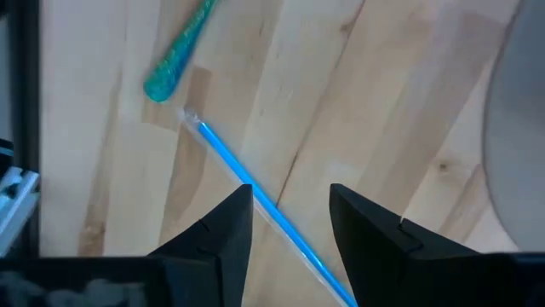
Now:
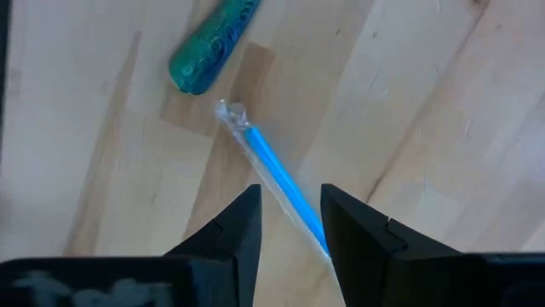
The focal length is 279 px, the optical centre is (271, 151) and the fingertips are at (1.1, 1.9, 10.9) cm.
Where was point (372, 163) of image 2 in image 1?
[289, 143]
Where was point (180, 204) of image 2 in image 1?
[161, 180]
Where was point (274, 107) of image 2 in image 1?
[216, 108]
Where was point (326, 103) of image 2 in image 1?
[250, 104]
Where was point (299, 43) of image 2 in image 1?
[227, 65]
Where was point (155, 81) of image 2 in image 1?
[135, 95]
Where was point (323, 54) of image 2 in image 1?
[243, 71]
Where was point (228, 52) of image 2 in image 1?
[181, 73]
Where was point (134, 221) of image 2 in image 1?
[131, 194]
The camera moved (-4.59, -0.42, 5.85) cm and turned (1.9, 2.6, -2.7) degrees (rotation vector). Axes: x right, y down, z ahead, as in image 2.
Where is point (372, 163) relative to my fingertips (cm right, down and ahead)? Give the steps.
Same point in image 1: (289, 143)
Lens distortion: small
With the camera's turn undone = (289, 143) rotated by (-1.9, -2.6, 2.7) degrees = (276, 153)
Disparity in x = 276 − 372 = -96 px
Pixels from centre = 276 − 271 = 5 px
Depth = (focal length × move right − pixels from centre × move ahead) / disparity = (279 × (-4.59) − 5 × 5.85) / (-96) = (-1280.61 − 29.25) / (-96) = -1309.86 / (-96) = 13.6 cm
Right of the camera = (x − centre x) × depth / focal length = (372 − 271) × 13.6 / 279 = 4.9 cm
Down from the camera = (y − centre y) × depth / focal length = (163 − 151) × 13.6 / 279 = 0.6 cm
From the fingertips = (right, down, depth) − fingertips = (4.9, 0.6, 13.6) − (1.1, 1.9, 10.9) = (3.8, -1.3, 2.7) cm
Between the fingers? no
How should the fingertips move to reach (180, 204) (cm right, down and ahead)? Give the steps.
Same point in image 1: (161, 180)
Lens distortion: small
With the camera's turn undone = (161, 180) rotated by (-1.9, -2.6, 2.7) degrees = (144, 184)
Disparity in x = 144 − 180 = -36 px
Pixels from centre = 144 − 271 = -127 px
Depth = (focal length × move right − pixels from centre × move ahead) / disparity = (279 × (-4.59) − (-127) × 5.85) / (-36) = (-1280.61 − (-742.95)) / (-36) = -537.66 / (-36) = 14.9 cm
Right of the camera = (x − centre x) × depth / focal length = (180 − 271) × 14.9 / 279 = -4.9 cm
Down from the camera = (y − centre y) × depth / focal length = (204 − 151) × 14.9 / 279 = 2.8 cm
From the fingertips = (right, down, depth) − fingertips = (-4.9, 2.8, 14.9) − (1.1, 1.9, 10.9) = (-6.0, 0.9, 4.0) cm
Between the fingers? no
